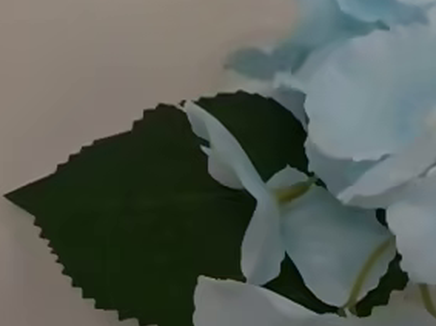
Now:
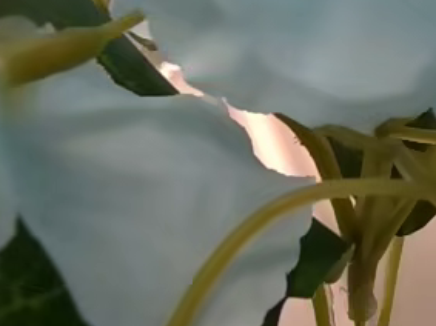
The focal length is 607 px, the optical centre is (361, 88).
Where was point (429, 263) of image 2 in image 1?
out of view
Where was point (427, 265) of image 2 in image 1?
out of view
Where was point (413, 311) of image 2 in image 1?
out of view
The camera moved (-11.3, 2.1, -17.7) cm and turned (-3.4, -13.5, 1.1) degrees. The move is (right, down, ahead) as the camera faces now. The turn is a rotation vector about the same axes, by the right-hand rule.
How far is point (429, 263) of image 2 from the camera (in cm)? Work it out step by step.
Match in image 1: out of view, so can't triangulate
Depth ≈ 33.1 cm
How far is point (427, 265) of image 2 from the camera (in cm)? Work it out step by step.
Match in image 1: out of view, so can't triangulate
Depth ≈ 33.1 cm
